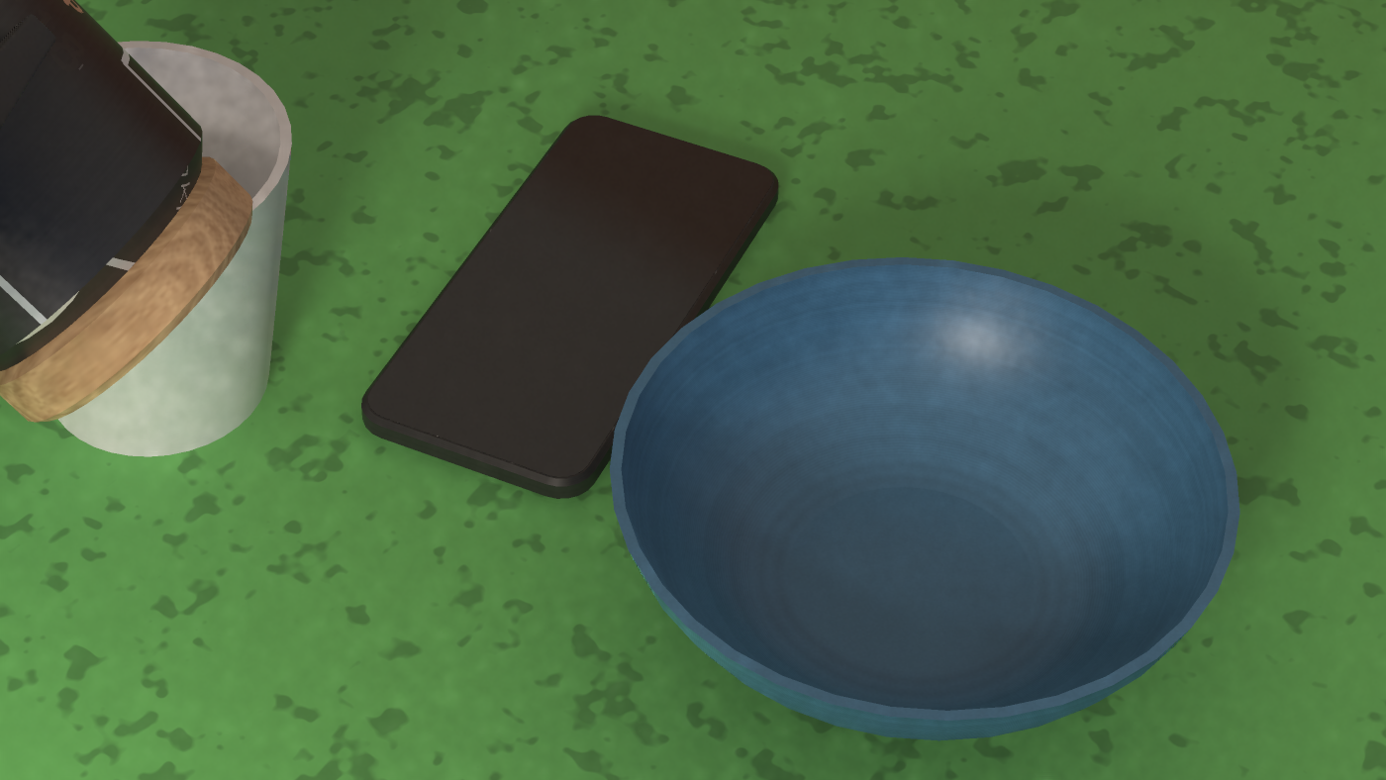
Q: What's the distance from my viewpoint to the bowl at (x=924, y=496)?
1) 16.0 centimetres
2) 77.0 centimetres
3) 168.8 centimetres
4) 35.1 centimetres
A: 2)
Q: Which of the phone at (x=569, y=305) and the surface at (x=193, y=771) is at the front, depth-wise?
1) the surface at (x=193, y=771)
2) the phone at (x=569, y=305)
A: 1)
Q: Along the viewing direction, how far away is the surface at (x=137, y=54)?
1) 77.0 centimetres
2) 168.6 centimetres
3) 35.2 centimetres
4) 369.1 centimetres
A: 1)
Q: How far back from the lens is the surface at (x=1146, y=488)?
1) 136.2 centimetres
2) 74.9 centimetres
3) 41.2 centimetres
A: 2)
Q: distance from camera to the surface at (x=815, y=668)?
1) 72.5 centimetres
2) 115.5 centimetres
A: 1)
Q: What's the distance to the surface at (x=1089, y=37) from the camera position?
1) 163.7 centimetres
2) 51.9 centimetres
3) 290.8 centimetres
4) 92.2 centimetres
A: 4)
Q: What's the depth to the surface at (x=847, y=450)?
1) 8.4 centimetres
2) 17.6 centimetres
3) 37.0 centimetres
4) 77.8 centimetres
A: 4)
